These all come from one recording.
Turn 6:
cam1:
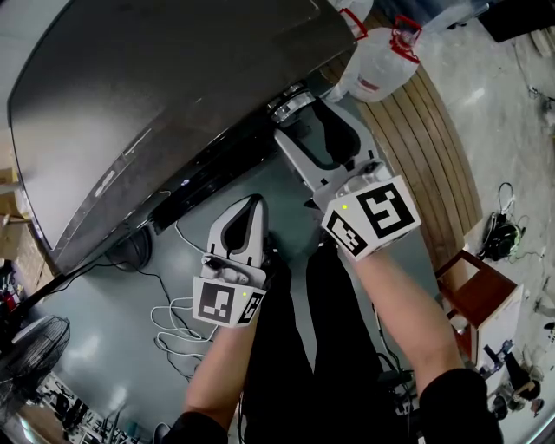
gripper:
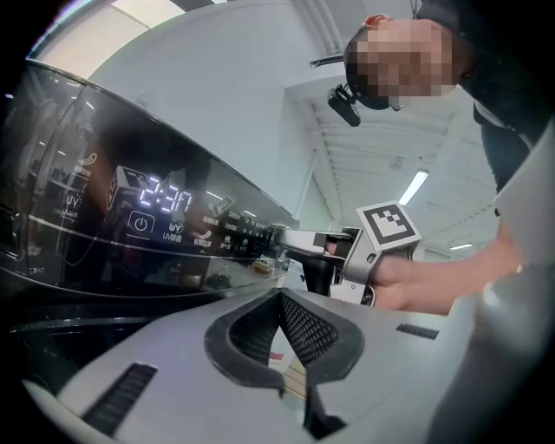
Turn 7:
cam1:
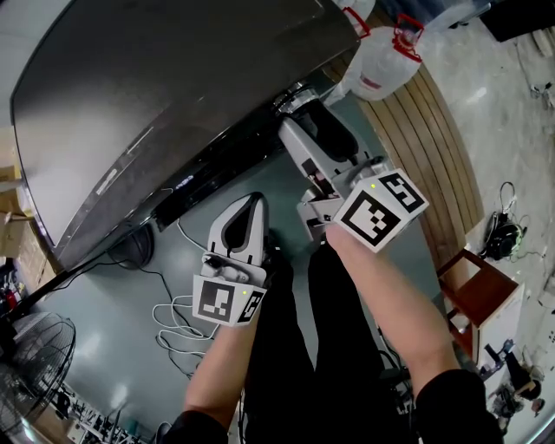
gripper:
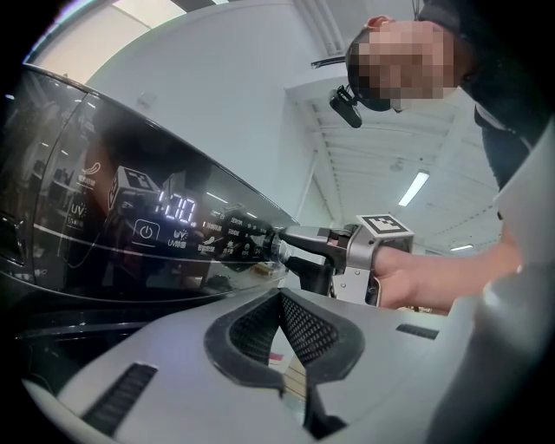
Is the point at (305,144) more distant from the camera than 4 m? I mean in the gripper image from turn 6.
no

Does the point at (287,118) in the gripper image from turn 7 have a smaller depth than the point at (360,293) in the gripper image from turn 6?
no

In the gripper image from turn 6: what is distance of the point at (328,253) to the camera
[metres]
0.15

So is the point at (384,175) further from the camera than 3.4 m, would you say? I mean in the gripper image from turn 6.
no

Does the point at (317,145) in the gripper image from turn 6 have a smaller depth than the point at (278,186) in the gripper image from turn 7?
no

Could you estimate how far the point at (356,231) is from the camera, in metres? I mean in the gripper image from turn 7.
0.15

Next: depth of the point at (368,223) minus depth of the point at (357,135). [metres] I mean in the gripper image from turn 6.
-1.49

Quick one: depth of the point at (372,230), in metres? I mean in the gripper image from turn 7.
0.14

